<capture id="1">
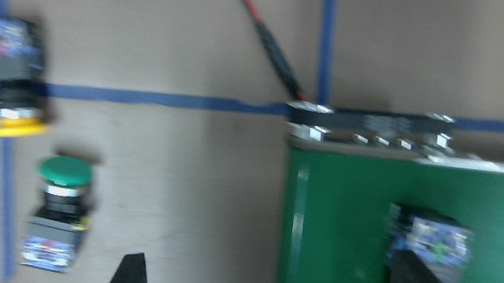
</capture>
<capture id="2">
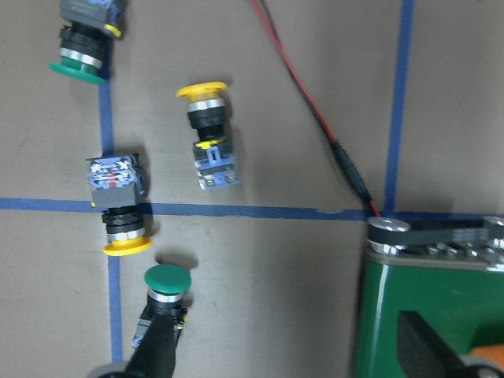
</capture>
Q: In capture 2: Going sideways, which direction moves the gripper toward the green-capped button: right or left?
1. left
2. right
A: 1.
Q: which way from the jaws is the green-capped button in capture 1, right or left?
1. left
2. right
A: 1.
